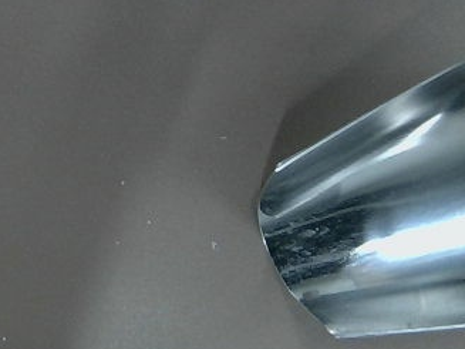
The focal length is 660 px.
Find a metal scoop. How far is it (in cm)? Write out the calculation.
Pixel: (464, 205)
Endpoints: (436, 76), (459, 326)
Apparent size = sqrt((459 - 436)**2 + (326 - 76)**2) = 251 px
Actual size ~ 9.1 cm
Distance = focal length * actual size / apparent size = 660 * 9.1 / 251 = 23.9 cm
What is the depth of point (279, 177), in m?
0.246
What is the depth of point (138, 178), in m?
0.257
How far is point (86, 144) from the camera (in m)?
0.256
